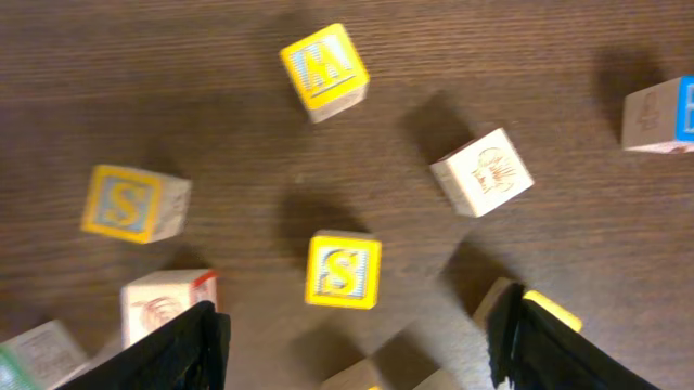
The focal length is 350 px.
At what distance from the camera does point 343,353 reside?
7.42 inches

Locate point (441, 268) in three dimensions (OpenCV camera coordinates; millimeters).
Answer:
(53, 40, 190)

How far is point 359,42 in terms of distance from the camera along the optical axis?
0.189 metres

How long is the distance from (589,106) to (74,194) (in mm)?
284

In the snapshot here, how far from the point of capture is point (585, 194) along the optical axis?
0.192 metres

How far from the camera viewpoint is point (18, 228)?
18.6cm

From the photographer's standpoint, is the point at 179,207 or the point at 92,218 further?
the point at 179,207

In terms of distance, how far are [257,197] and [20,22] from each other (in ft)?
0.516

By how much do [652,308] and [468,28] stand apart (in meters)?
0.184

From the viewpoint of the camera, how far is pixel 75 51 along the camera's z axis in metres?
0.187

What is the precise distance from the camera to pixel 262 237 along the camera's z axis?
0.188 meters

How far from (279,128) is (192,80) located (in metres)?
0.053

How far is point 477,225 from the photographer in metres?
0.190

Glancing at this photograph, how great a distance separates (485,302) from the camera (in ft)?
0.616

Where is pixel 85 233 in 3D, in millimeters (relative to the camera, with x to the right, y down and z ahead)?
(-138, 21, 186)

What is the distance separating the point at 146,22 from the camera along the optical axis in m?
0.187

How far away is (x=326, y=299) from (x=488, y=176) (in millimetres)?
92

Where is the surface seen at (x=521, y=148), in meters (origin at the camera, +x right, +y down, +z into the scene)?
(0.097, -0.025, 0.191)

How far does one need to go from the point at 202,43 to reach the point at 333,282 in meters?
0.143

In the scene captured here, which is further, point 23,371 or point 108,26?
point 108,26

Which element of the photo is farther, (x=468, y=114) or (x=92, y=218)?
(x=468, y=114)
